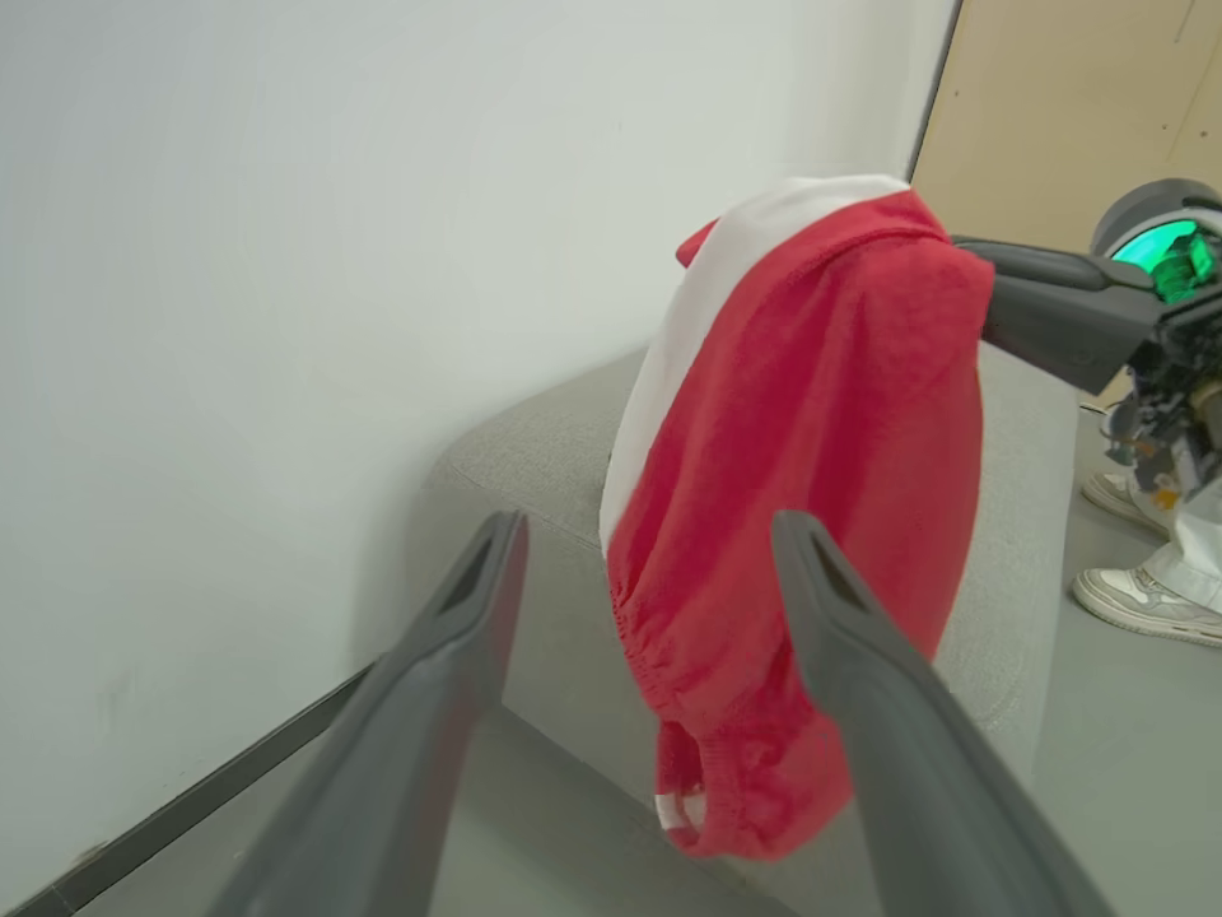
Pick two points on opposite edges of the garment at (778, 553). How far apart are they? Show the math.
Real span ≈ 25.0 cm
Edge pixels: (714, 854), (859, 177)
Span in the image = sqrt((859 - 714)^2 + (854 - 177)^2) = 692 px
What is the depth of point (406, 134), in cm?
49.5
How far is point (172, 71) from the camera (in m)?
0.358
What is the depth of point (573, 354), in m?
0.785
